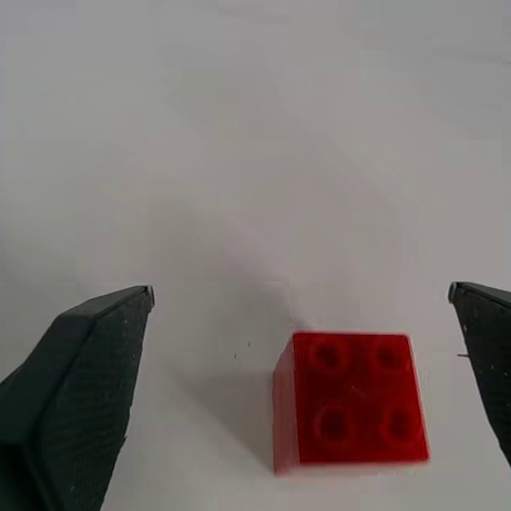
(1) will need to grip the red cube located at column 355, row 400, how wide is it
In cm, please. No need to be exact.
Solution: 4
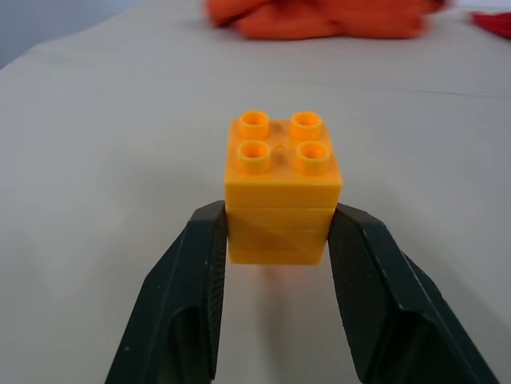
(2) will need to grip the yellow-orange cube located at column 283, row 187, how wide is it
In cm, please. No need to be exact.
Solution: 3
